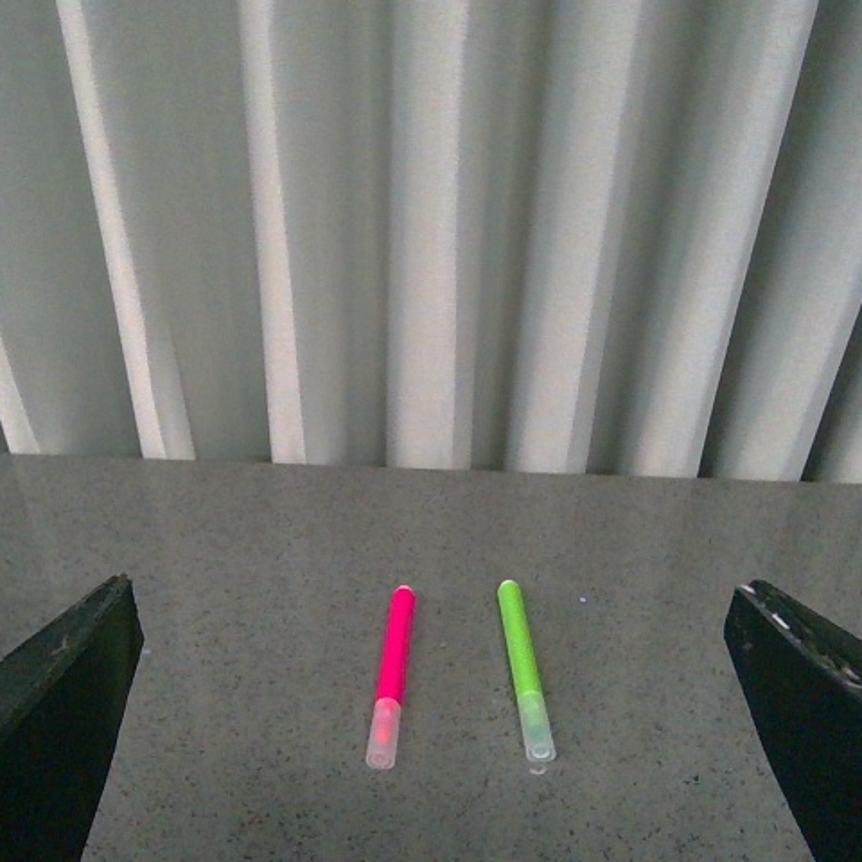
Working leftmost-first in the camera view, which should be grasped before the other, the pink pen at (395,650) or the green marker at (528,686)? the pink pen
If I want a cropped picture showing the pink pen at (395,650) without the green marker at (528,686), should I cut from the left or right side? right
